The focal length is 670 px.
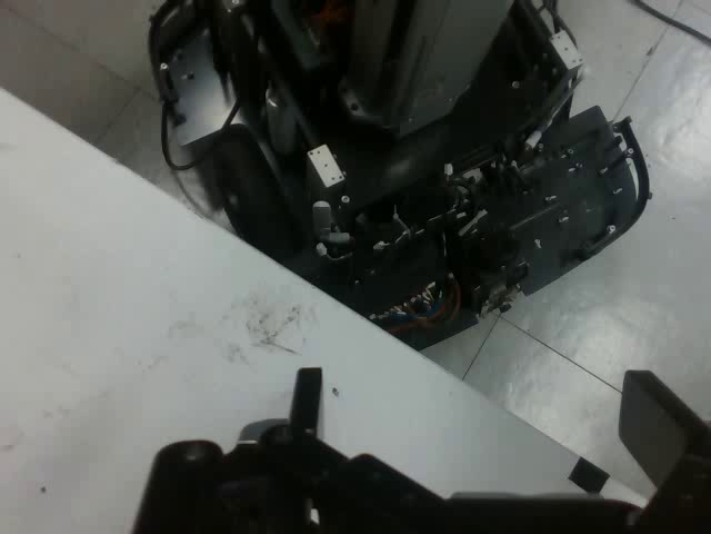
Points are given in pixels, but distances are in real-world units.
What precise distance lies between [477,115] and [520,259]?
18.6cm

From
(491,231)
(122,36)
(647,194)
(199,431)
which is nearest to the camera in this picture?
(199,431)

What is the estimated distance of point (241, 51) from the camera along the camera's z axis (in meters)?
0.793

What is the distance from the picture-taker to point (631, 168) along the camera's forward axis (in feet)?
3.002

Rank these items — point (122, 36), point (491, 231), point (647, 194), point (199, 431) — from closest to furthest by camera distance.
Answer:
point (199, 431) → point (491, 231) → point (647, 194) → point (122, 36)

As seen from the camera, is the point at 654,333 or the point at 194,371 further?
the point at 654,333

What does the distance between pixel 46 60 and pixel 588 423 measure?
1002mm

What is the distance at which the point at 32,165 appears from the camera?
0.381 meters

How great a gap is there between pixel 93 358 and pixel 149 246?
67 mm

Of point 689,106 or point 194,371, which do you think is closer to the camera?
point 194,371

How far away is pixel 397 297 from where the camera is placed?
79.8 cm

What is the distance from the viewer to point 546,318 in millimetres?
1000

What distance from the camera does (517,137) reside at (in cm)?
88.4

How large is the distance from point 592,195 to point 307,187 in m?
0.385

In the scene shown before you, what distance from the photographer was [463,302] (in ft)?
2.692

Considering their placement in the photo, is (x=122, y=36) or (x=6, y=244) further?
(x=122, y=36)

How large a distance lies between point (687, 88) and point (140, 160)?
893 mm

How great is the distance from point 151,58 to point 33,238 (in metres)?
0.581

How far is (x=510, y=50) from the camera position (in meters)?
0.850

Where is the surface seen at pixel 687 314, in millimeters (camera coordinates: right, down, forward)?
(497, 72, 1020)

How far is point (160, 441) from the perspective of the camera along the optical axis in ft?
1.157

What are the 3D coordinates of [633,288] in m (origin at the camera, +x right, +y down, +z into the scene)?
(0.420, 0.033, 1.025)

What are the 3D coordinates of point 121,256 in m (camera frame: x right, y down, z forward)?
(-0.130, -0.006, 0.374)
